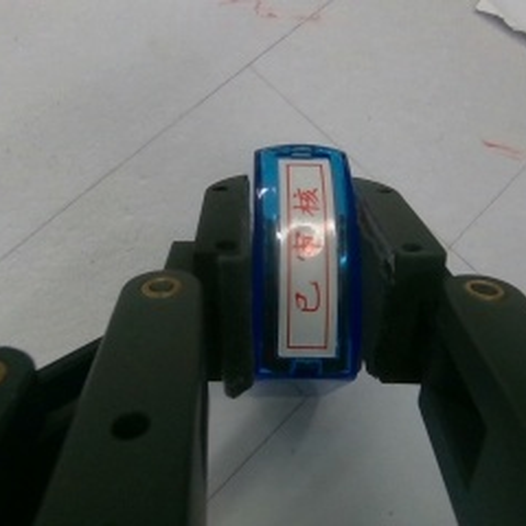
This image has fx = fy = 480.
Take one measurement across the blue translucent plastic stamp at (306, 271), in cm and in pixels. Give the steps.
Real span ≈ 5.4 cm
Edge pixels: (306, 145), (306, 378)
Span in the image = 378 - 145 = 233 px
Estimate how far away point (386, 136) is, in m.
0.159
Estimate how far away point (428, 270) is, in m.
0.085
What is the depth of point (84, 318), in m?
0.138
